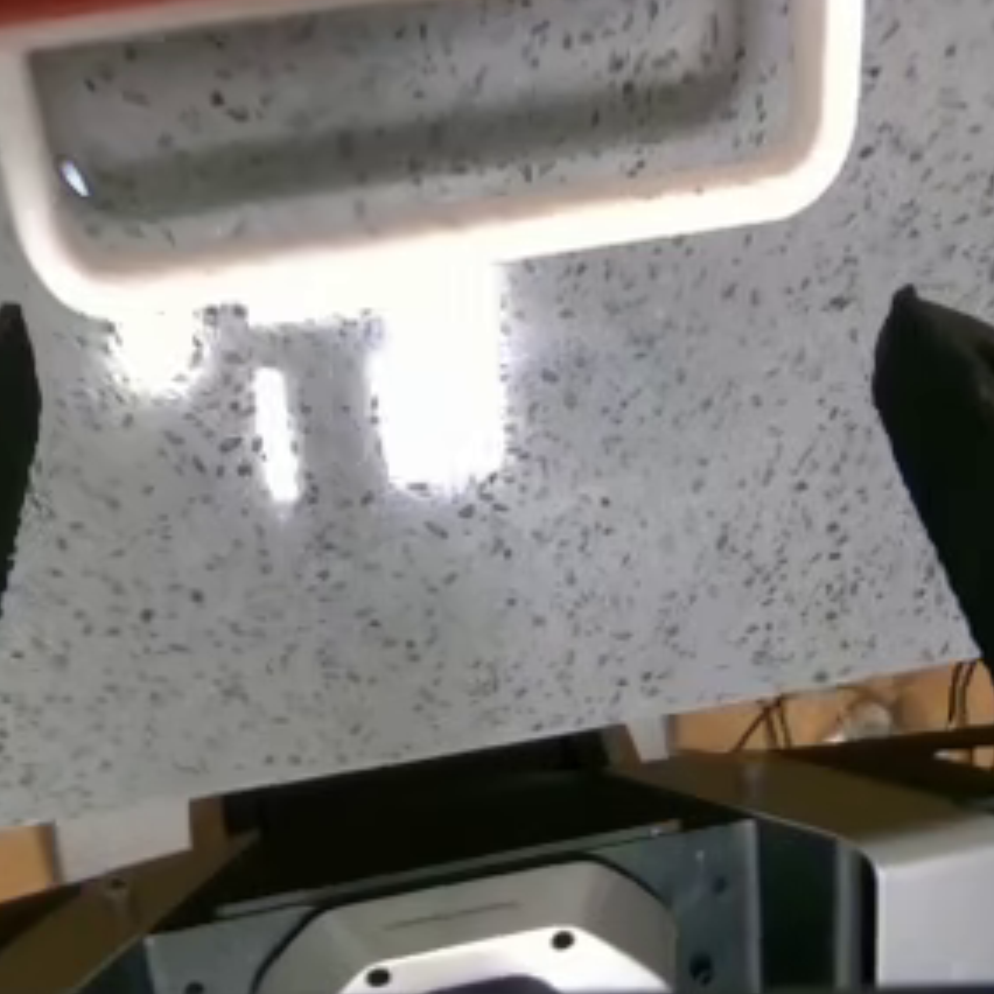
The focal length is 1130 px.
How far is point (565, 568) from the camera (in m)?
0.273
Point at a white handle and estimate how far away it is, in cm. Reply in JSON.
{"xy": [610, 211], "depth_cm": 20.1}
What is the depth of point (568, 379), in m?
0.254
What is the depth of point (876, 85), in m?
0.239
